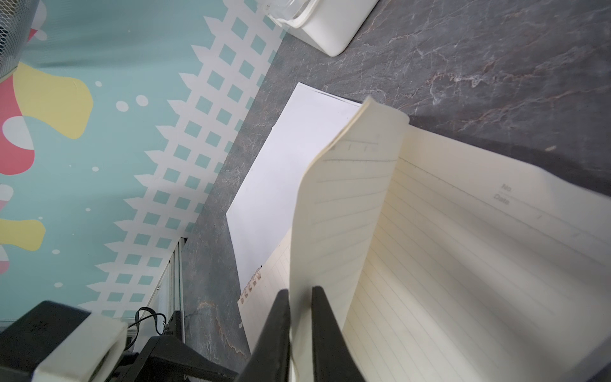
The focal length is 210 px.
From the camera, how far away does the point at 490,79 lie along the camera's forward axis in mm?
147

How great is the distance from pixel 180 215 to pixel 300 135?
0.443 metres

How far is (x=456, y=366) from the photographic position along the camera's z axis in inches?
4.51

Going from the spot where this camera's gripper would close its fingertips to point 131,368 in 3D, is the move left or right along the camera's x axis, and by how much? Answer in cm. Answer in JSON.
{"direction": "left", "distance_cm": 12.7}

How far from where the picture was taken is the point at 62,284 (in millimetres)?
501

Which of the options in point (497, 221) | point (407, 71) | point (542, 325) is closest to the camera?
point (542, 325)

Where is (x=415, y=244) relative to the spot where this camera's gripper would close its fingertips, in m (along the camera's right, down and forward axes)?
(0.079, -0.012, 0.053)

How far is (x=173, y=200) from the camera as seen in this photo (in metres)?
0.553

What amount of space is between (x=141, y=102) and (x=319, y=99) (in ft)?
1.292

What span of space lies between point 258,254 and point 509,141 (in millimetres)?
267

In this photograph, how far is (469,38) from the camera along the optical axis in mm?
167

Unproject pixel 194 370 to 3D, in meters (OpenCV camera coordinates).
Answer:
(-0.088, 0.144, 0.178)

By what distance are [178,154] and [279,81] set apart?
29.5 cm

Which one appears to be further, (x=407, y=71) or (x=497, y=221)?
(x=407, y=71)

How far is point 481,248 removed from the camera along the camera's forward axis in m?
0.122

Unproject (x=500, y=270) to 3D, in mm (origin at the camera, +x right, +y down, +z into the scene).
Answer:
(107, 42, 114)

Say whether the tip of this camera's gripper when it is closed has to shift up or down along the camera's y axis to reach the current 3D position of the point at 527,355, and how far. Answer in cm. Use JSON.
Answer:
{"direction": "down", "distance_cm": 2.3}

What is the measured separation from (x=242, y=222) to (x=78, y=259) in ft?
1.511

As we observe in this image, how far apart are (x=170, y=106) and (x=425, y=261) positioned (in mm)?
540

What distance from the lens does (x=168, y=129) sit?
48.9cm

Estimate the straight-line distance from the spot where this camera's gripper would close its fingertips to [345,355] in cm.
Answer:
3.7

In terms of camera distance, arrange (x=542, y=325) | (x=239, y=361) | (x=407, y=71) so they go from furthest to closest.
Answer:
(x=239, y=361)
(x=407, y=71)
(x=542, y=325)

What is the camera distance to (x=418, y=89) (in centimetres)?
18.6

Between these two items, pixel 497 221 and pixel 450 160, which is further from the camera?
pixel 450 160

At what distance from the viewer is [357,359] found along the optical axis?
0.501 ft

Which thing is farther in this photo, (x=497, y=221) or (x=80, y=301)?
(x=80, y=301)

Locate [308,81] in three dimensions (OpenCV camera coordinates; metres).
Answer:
(0.013, -0.152, 0.341)
